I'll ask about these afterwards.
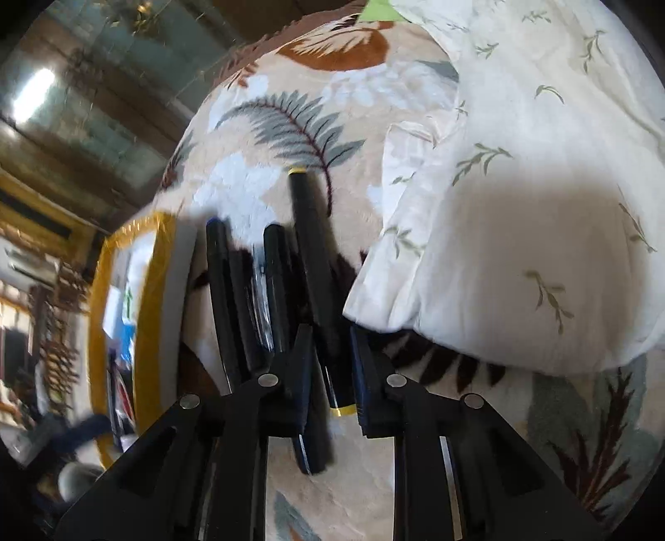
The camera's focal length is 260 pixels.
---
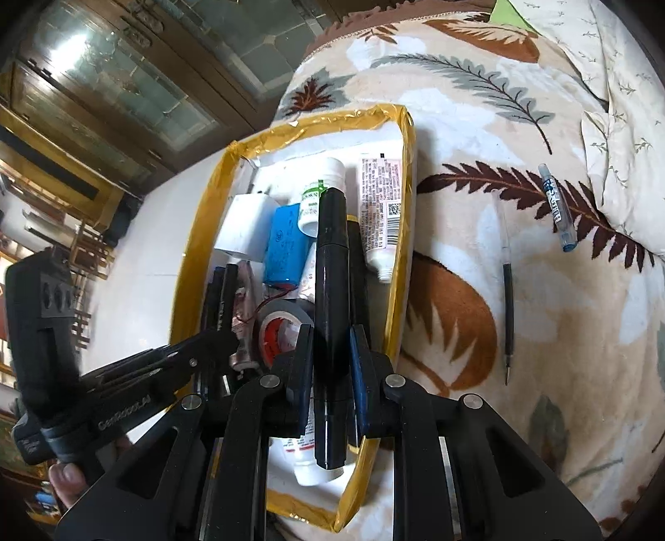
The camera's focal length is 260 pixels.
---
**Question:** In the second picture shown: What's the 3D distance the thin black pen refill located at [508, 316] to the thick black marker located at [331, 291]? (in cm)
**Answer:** approx. 10.9 centimetres

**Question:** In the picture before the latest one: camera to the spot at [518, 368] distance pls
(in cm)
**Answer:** approx. 8.2 centimetres

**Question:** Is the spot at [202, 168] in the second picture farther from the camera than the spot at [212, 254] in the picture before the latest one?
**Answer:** yep

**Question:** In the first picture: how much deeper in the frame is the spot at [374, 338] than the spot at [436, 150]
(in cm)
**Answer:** approx. 2.3 centimetres

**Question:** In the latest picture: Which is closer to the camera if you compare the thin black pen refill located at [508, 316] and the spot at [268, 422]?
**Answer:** the spot at [268, 422]

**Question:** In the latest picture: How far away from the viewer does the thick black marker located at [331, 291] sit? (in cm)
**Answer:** approx. 12.5 centimetres

